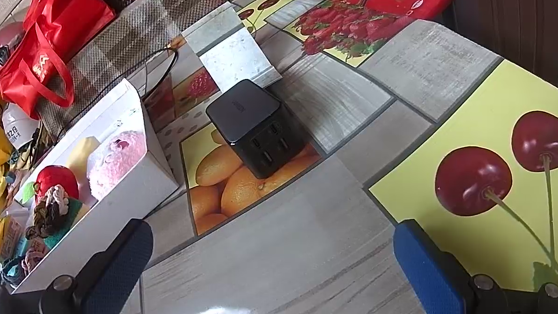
Width-wise, the black charger cube @ x=257, y=125 comes in at 0.040m.
As for the box @ x=148, y=184 and the black charger cube @ x=257, y=125, the farther away is the box.
